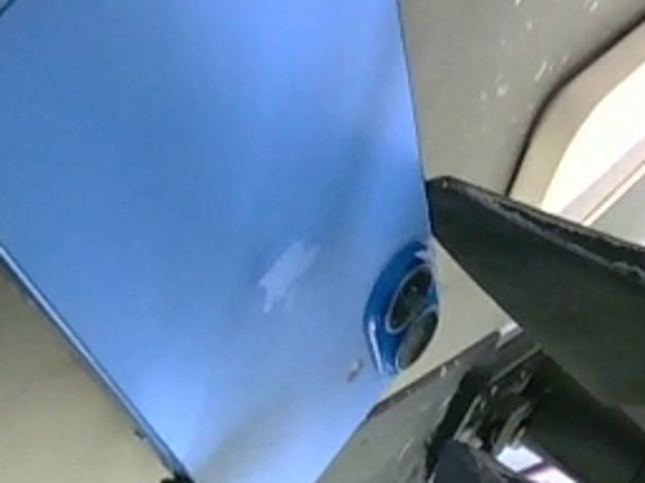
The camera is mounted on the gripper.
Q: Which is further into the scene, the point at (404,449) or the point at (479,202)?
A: the point at (404,449)
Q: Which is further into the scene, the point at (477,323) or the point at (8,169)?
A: the point at (477,323)
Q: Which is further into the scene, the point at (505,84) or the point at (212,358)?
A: the point at (505,84)
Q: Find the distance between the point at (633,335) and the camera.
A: 18.8 cm
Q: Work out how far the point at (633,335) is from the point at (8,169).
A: 12.8 cm
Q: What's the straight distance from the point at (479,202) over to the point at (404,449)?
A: 19.9 cm
